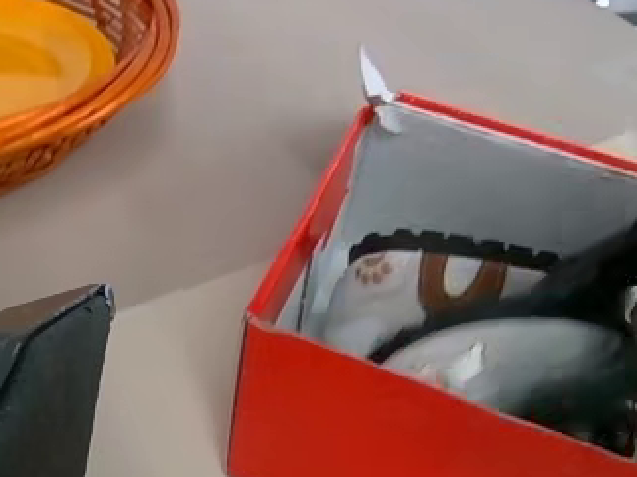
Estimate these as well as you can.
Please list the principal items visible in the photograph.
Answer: Basket, open box, shoes, dark gripper parts
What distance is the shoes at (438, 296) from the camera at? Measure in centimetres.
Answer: 31.0
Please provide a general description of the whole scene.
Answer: A container with an open top rests on a pale surface and holds light-coloured footwear with dark soles. A woven basket with something yellow inside it is partly visible in the upper left corner. Dark, angular parts, probably belonging to a gripper, appear at the lower left and on the right.
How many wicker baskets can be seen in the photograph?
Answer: One wicker basket can be seen.
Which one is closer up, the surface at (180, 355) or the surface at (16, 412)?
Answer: surface at (16, 412)
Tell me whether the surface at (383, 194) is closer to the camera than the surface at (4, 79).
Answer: yes
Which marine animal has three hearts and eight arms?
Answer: The octopus
